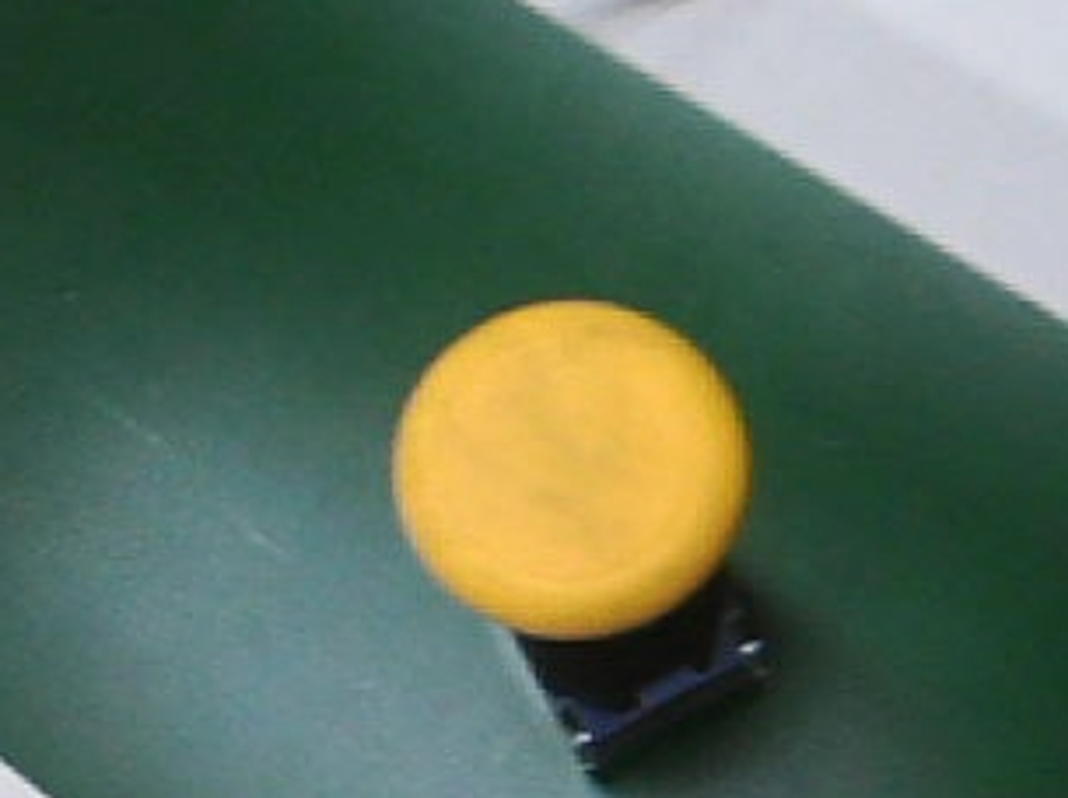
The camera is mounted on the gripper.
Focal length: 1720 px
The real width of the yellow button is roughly 3.5 centimetres.
